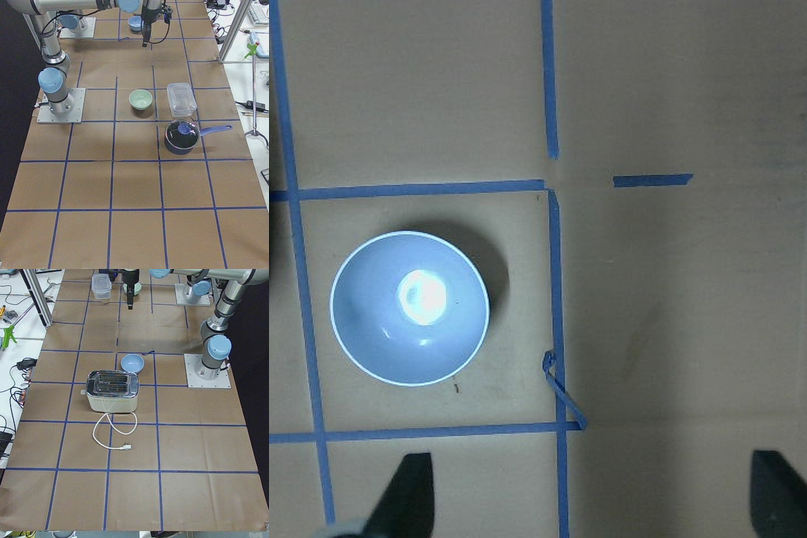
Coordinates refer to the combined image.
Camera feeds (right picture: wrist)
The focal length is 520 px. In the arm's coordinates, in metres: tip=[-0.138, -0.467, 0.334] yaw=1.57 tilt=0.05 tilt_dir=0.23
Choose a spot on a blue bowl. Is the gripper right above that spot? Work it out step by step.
Blue bowl: pixel (408, 308)
Going straight down, the gripper lands at: (563, 275)
Error right in the picture ≈ -0.148 m
Error up in the picture ≈ -0.030 m
Picture right, in the arm's axes = (cos(yaw), sin(yaw)) = (cos(1.57), sin(1.57)) = (0.001, 1.000)
Picture up, in the arm's axes = (-sin(yaw), cos(yaw)) = (-1.000, 0.001)
Move = error right × picture right + error up × picture up = -0.148 × (0.001, 1.000) + (-0.030) × (-1.000, 0.001) = (0.030, -0.148) m
Target = tip + move = (-0.138, -0.467) + (0.030, -0.148) = (-0.108, -0.615) m
Length of the move = √(0.030² + (-0.148)²) = 0.151 m
Lined up (within 0.02 m)? 0.151 ≥ 0.02, so no
